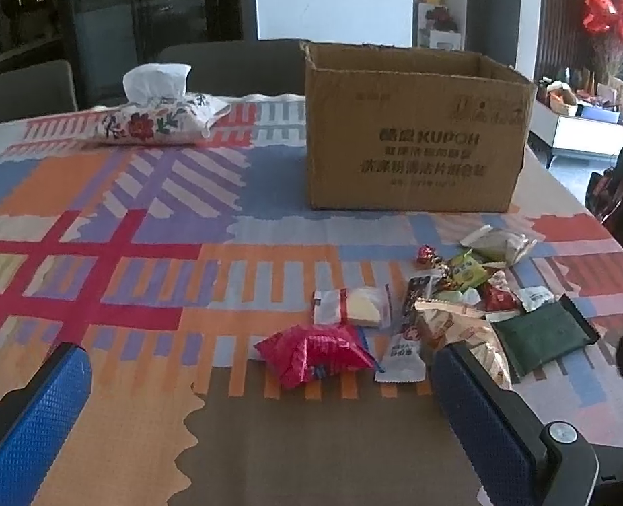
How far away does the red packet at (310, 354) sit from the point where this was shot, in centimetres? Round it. Roughly 25 cm
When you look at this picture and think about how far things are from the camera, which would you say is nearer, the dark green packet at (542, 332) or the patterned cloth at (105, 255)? The dark green packet
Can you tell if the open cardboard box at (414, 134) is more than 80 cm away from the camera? No
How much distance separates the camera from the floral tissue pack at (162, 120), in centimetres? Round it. Roughly 55 cm
